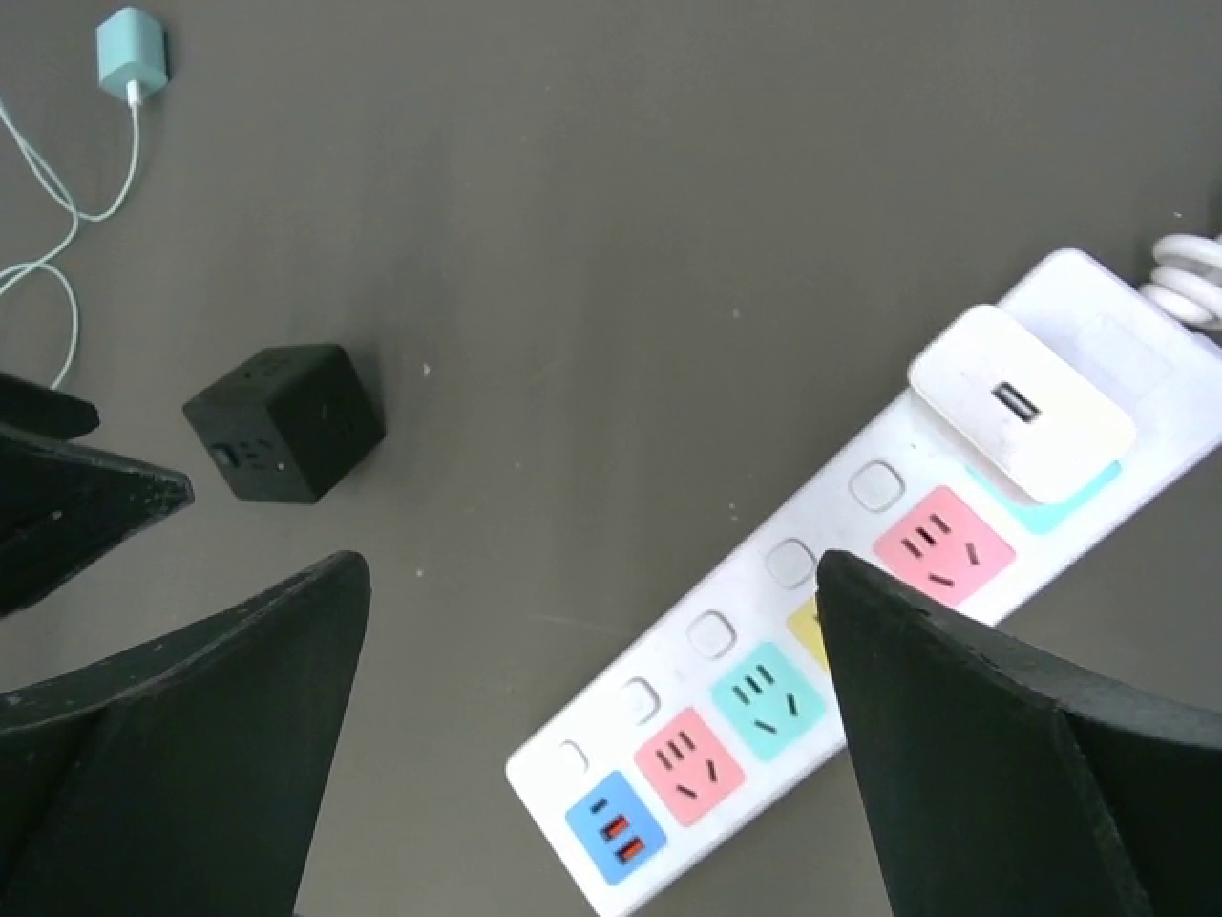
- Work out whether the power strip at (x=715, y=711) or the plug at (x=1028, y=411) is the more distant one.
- the power strip
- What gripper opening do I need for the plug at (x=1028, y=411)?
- around 0.032 m
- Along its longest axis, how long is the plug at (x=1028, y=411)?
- around 0.054 m
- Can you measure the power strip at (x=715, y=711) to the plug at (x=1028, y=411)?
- around 0.157 m
